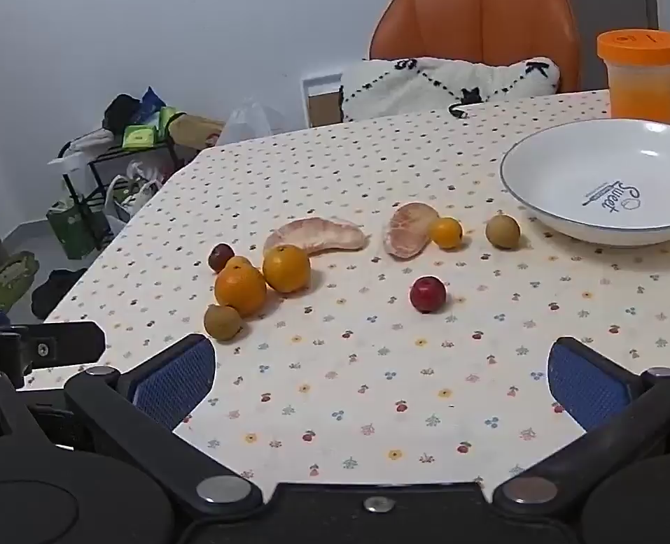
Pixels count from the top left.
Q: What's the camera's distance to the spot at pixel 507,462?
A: about 24.1 cm
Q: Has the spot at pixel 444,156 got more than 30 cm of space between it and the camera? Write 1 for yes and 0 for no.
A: 1
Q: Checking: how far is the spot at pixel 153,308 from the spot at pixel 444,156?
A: about 33.6 cm
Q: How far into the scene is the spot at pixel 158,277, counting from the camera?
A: about 48.0 cm
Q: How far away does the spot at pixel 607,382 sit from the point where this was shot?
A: about 9.7 cm
